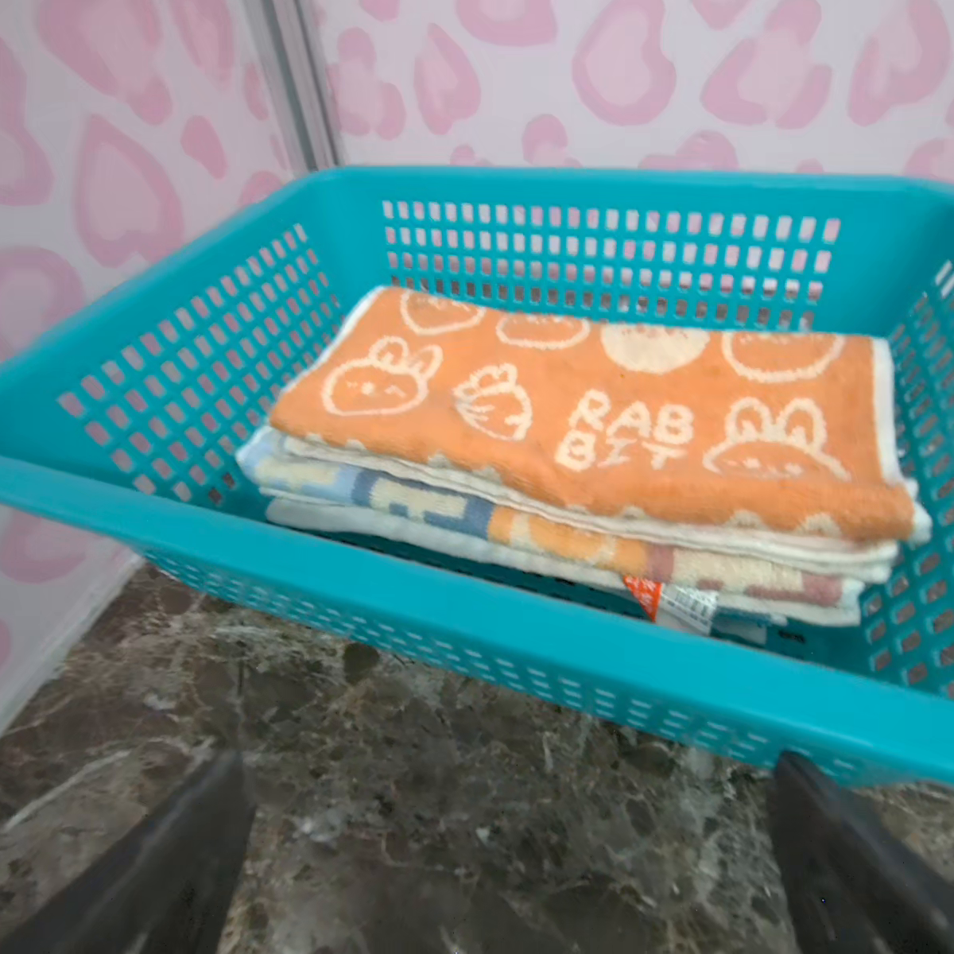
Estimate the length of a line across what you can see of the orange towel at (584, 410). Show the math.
True size ≈ 25.1 cm
Edges: (296, 380), (893, 443)
Size in pixels = √((893 − 296)² + (443 − 380)²) = 600 px
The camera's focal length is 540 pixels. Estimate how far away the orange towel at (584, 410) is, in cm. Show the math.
Depth = focal length × true size ÷ size in pixels = 540 × 25.1 ÷ 600 = 22.6 cm
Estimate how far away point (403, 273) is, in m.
0.343
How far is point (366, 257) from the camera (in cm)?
34.3
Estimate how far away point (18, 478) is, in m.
0.151
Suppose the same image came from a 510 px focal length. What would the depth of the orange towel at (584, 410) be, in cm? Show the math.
Depth = focal length × true size ÷ size in pixels = 510 × 25.1 ÷ 600 = 21.3 cm
